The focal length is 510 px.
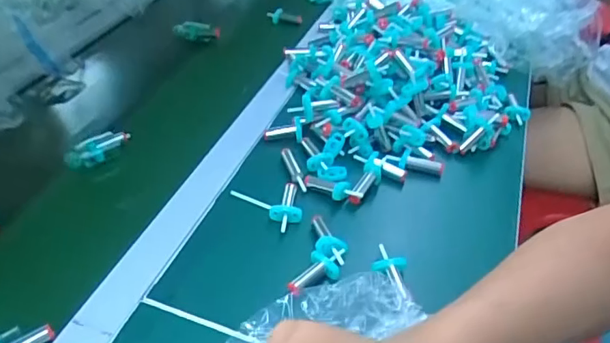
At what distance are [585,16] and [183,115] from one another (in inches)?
26.76

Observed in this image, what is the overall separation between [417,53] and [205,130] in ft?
1.685

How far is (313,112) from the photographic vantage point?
601 millimetres

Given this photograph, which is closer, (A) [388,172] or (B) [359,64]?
(A) [388,172]

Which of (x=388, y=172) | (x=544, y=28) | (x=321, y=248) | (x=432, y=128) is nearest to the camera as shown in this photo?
(x=321, y=248)

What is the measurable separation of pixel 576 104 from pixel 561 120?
45 mm

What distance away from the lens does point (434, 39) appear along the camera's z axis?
656 millimetres

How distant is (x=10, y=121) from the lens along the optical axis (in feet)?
1.867

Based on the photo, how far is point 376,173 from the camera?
540 mm

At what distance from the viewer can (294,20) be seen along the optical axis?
0.831 m

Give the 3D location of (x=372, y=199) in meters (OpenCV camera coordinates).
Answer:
(0.071, 0.029, 0.539)

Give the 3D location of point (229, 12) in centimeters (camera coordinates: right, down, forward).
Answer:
(-16.4, -34.4, 110.3)

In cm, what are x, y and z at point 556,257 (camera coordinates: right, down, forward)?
(17.1, 5.9, 34.6)

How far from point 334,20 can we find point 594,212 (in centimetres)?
52.4

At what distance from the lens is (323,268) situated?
44.9cm

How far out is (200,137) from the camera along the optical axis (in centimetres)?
101.9

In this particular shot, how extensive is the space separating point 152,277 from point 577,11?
625 millimetres

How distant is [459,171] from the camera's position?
0.590 m

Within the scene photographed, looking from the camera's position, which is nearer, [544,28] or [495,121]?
[495,121]

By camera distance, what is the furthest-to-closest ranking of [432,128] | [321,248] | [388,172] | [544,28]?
[544,28] → [432,128] → [388,172] → [321,248]

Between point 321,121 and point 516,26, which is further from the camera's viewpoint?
point 516,26

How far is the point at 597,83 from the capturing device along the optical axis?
958 mm

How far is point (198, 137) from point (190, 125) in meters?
0.034
